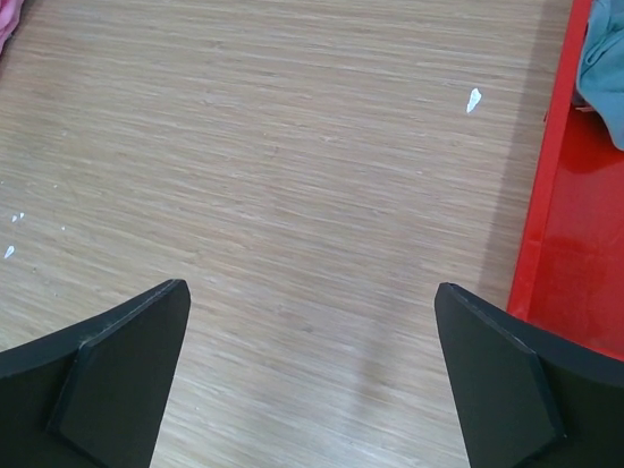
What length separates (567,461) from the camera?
0.07 metres

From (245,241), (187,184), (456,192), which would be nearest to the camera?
(456,192)

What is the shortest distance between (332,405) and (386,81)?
1.076ft

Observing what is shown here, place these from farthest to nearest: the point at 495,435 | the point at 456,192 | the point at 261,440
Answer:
the point at 456,192, the point at 261,440, the point at 495,435

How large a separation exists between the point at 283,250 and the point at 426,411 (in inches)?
7.53

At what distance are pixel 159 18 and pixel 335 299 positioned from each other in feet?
1.46

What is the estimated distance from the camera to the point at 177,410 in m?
0.40

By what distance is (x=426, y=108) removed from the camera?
1.473 ft

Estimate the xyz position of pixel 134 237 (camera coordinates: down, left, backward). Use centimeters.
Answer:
(0.4, 19.0, -47.6)

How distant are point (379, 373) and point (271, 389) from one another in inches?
3.77

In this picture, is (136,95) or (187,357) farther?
(136,95)

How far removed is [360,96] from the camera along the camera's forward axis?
47.1cm

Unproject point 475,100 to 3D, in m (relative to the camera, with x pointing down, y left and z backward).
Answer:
(-0.133, -0.163, -0.439)

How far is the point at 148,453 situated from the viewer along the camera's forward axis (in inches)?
4.67

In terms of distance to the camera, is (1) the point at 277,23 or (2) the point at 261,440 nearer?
(2) the point at 261,440

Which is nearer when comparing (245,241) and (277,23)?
(245,241)

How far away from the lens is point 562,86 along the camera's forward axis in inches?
13.43

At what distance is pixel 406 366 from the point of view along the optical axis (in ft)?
1.22

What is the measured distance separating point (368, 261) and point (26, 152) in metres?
0.45

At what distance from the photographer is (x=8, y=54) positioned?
62.6 cm

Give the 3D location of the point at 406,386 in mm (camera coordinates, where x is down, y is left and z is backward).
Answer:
(127, -78, -365)

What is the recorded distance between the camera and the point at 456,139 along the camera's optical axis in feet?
1.41

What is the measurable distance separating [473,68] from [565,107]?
0.14 meters
